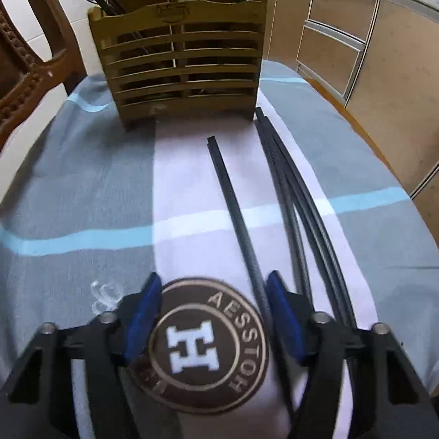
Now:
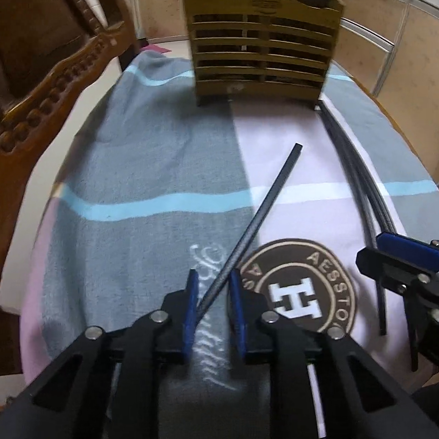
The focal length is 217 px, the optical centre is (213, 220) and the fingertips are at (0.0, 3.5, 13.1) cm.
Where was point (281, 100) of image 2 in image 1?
[211, 115]
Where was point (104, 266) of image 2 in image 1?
[28, 298]
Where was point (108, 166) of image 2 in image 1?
[40, 201]
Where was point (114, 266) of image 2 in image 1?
[35, 298]
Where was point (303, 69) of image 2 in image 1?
[230, 76]
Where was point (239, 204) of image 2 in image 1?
[140, 240]
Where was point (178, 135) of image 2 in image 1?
[100, 166]
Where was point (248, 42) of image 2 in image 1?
[163, 57]
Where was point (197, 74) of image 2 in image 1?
[117, 100]
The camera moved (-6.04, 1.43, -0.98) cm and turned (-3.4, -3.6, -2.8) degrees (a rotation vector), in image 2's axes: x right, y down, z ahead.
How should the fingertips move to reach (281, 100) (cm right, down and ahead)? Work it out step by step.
In image 1: (211, 115)
Lens distortion: too large to triangulate
Depth by eye ≈ 21.9 cm
Right of the camera ≈ 8.0 cm
Down from the camera ≈ -14.2 cm
From the fingertips = (right, down, depth) - fingertips = (8.0, -14.2, 21.9) - (0.0, 3.5, 13.1) = (8.0, -17.7, 8.8) cm
Between the fingers? no
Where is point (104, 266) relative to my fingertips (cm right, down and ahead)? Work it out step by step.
In image 1: (28, 298)
Lens distortion: too large to triangulate
Depth by eye ≈ 13.1 cm
Right of the camera ≈ -7.4 cm
Down from the camera ≈ 3.1 cm
From the fingertips = (right, down, depth) - fingertips = (-7.4, 3.1, 13.1) - (0.0, 3.5, 13.1) = (-7.4, -0.4, 0.0) cm
Between the fingers? no
